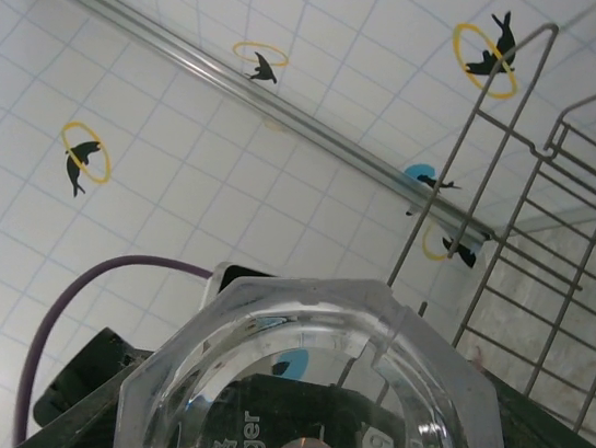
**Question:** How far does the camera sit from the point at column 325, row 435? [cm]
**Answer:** 7.1 centimetres

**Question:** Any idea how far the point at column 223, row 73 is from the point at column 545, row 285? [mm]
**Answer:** 583 millimetres

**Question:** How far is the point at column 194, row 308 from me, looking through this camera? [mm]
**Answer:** 702 millimetres

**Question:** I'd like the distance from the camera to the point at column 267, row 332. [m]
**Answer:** 0.081 metres

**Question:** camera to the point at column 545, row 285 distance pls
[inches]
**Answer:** 20.2 inches

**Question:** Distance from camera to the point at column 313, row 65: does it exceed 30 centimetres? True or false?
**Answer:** true

